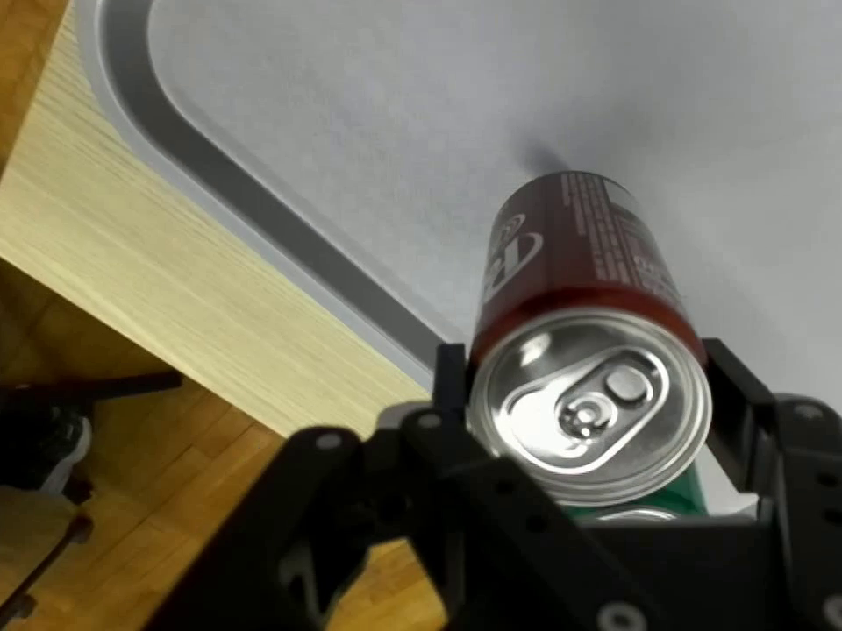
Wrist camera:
Prompt: Would the can near (590, 386) make it through a 10 cm-wide passage?
(A) Yes
(B) No
Response: A

Prompt: Is the grey tray farther from the camera than the can near (590, 386), or is it the other way around?
(A) the can
(B) the grey tray
Response: B

